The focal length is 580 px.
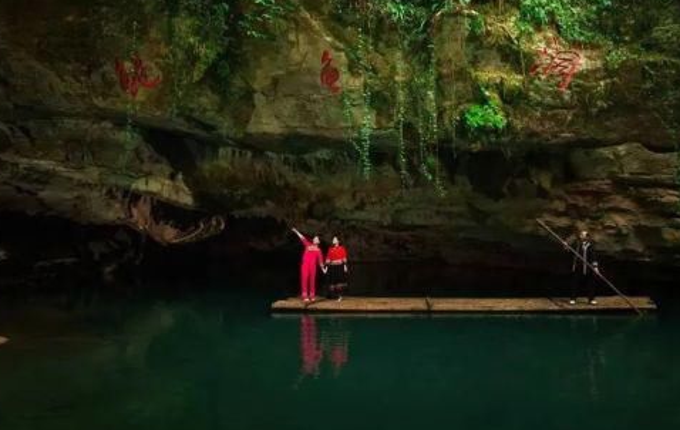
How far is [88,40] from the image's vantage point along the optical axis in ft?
32.2

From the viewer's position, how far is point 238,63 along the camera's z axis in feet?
35.0

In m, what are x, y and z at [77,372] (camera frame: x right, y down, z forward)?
(-3.20, 1.91, 7.38)

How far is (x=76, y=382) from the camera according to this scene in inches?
276

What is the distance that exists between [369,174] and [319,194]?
1411mm

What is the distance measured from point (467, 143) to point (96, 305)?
7.87 meters

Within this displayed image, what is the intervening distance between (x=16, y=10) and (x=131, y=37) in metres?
1.80

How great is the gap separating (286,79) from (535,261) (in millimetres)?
8123

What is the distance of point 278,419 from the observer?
19.6 feet

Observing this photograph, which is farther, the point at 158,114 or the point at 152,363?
the point at 158,114

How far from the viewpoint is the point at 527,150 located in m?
11.7

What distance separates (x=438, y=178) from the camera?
12.4 m

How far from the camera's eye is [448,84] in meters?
10.9

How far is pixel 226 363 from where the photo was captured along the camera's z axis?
780 centimetres

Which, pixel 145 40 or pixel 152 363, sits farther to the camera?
pixel 145 40

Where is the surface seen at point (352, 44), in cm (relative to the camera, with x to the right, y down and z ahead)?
(23, -317, 1074)

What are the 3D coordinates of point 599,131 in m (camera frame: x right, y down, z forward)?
(4.95, -1.58, 10.85)

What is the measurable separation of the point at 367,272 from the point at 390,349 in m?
7.29

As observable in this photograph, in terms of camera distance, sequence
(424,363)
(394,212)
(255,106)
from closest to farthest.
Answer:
(424,363), (255,106), (394,212)

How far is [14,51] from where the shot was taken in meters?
9.80

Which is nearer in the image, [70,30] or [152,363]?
[152,363]

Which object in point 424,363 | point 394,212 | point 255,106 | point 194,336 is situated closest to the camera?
point 424,363

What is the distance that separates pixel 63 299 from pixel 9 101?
13.1ft
